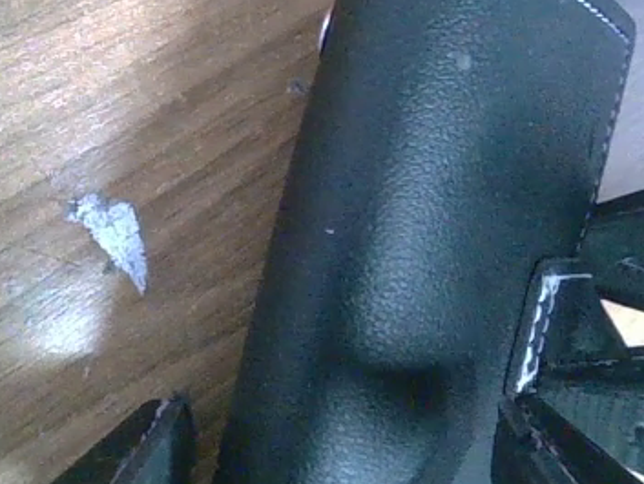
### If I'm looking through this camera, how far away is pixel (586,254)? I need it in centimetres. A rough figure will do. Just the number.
14

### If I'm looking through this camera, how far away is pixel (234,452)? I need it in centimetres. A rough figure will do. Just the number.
9

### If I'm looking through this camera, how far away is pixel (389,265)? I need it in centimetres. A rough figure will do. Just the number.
8

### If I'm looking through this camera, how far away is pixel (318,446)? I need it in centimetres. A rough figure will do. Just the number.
8

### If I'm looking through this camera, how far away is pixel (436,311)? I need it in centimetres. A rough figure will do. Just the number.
9

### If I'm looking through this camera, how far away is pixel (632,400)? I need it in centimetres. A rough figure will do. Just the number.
11

